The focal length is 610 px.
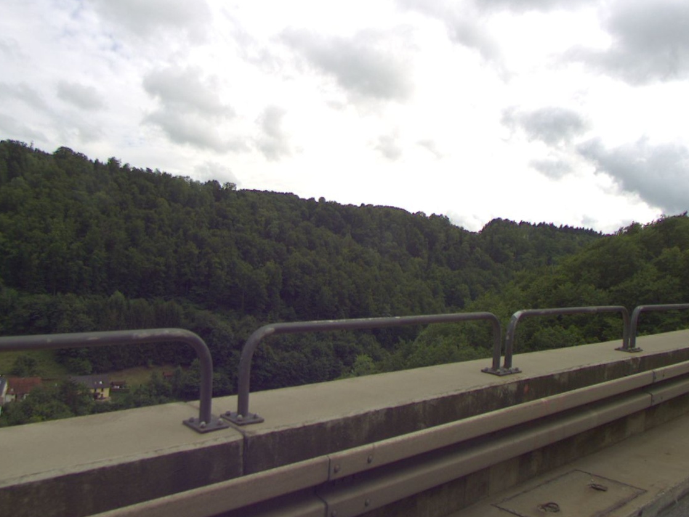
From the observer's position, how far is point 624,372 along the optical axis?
545 cm

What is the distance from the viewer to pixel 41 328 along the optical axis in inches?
76.2

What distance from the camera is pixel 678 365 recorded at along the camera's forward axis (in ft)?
19.5

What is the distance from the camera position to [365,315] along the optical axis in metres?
3.16

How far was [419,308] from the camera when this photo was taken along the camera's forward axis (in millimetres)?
3381

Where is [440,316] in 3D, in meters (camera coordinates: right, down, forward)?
(0.54, 0.33, 3.59)

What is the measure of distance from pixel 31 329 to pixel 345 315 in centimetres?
155

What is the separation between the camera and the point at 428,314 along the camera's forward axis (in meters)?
3.52

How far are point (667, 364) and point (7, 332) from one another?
544cm

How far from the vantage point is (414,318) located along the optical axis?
11.4 feet

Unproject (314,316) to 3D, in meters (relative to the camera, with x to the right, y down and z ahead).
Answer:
(-0.15, 0.27, 2.86)

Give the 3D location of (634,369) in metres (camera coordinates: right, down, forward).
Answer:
(2.46, 0.93, 5.60)

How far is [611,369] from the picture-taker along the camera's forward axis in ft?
17.3

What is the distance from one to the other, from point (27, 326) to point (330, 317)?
4.84 feet

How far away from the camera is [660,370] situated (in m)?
5.43

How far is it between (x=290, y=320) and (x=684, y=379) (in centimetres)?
484

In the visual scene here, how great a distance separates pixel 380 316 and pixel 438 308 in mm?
436
